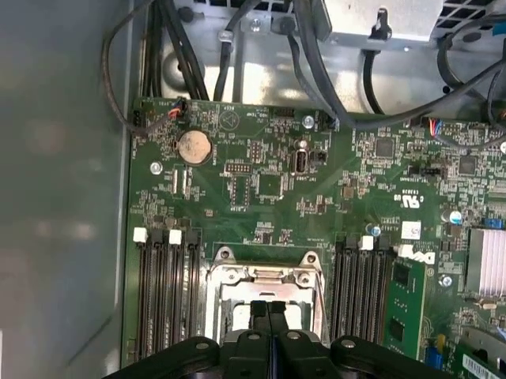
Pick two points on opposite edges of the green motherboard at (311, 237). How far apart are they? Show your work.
Real size ≈ 22.7 cm
Edges: (126, 231), (475, 244)
Size in pixels = √((475 − 126)² + (244 − 231)²) = 349 px
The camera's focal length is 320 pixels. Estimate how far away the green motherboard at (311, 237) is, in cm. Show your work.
Distance = focal length × real size / size in pixels = 320 × 22.7 / 349 = 20.8 cm
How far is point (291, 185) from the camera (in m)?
0.203
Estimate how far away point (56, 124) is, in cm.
11.9
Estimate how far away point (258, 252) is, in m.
0.203
